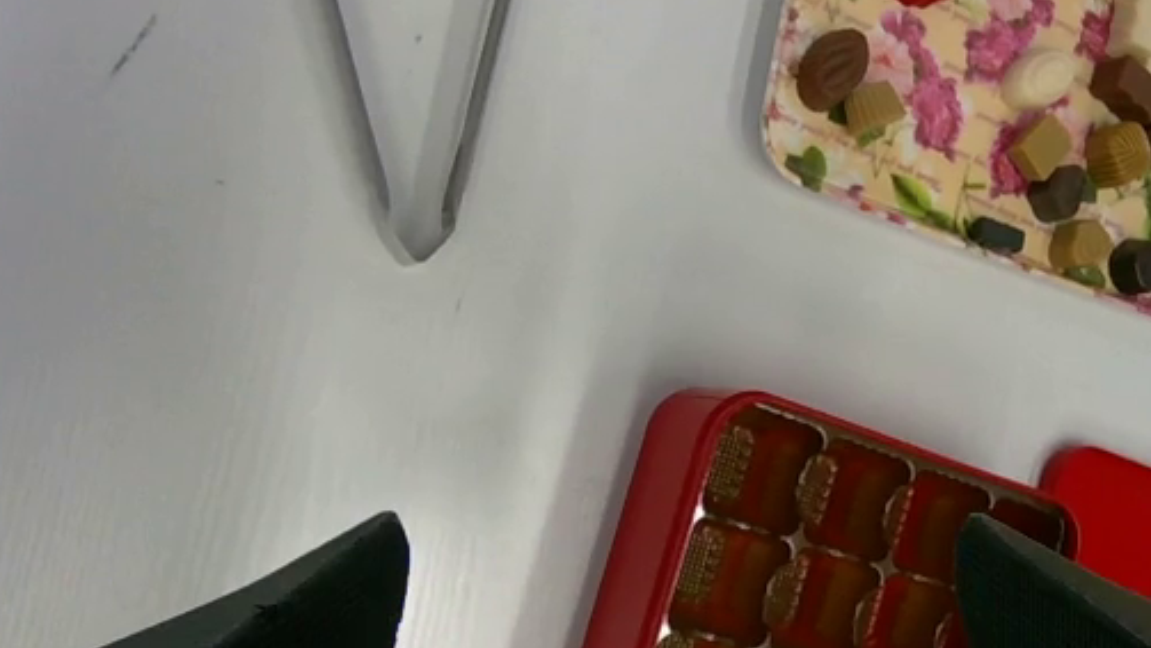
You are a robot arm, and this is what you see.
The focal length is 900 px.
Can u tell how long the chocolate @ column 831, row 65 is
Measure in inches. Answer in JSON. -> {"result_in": 1.4}
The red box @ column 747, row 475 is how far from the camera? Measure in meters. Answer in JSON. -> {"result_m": 0.331}
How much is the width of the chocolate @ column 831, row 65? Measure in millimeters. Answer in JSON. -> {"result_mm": 25}
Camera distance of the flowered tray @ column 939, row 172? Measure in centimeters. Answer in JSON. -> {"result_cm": 40.6}
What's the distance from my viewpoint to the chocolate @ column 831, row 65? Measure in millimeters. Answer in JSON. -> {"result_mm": 364}
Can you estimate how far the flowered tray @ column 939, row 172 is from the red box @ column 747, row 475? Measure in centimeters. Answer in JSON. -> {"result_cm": 17.8}
